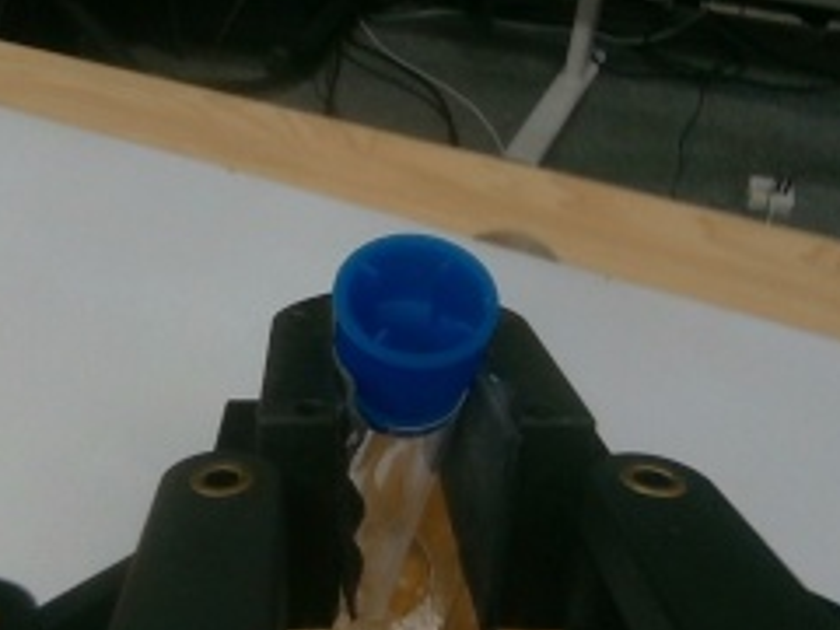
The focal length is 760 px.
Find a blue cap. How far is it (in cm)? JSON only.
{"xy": [418, 327], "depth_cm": 8.9}
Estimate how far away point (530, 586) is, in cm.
8.0
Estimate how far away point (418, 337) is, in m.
0.089
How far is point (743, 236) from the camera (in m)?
0.388
